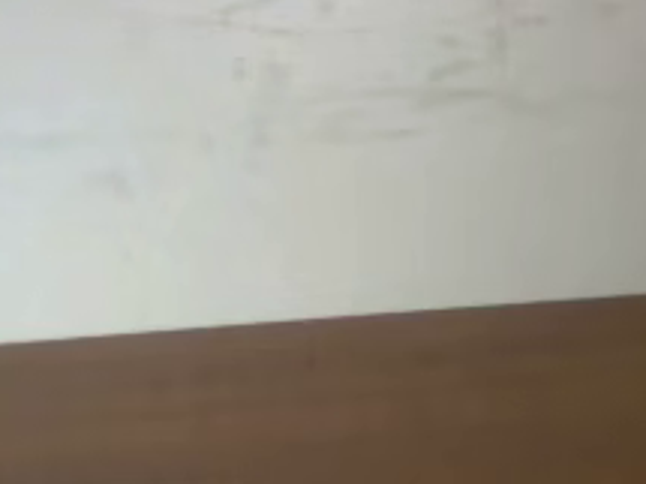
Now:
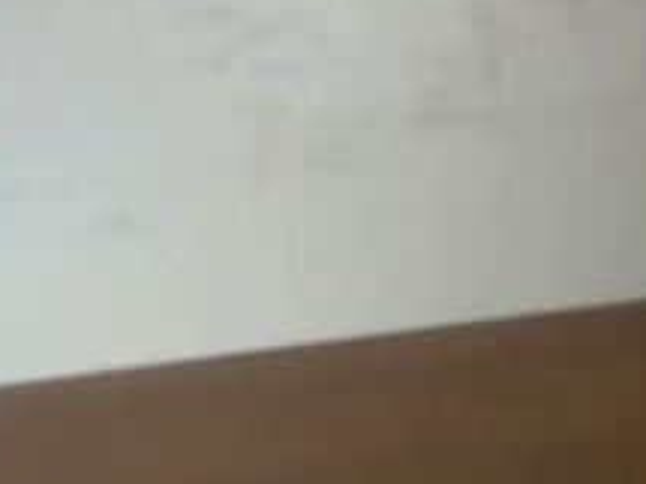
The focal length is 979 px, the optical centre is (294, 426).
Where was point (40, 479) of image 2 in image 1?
[16, 439]
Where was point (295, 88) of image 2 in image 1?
[298, 58]
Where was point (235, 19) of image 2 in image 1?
out of view
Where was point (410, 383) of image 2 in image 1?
[398, 364]
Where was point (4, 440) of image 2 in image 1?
out of view
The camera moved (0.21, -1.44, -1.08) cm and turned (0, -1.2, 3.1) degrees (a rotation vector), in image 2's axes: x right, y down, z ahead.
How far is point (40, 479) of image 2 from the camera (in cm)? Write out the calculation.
Same point in image 1: (16, 439)
Lens distortion: small
With the camera's turn undone = (16, 439) rotated by (0, 1.2, -3.1) degrees = (39, 453)
Disparity in y = 453 - 479 = -26 px
Pixels from centre = 453 - 426 = 27 px
Depth = (focal length × move down - pixels from centre × move ahead) / disparity = (979 × (-1.44) - 27 × (-1.08)) / (-26) = (-1409.76 - (-29.16)) / (-26) = -1380.6 / (-26) = 53.1 cm
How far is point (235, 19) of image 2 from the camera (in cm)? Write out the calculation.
Same point in image 1: out of view, so can't triangulate
Estimated depth ≈ 55.0 cm
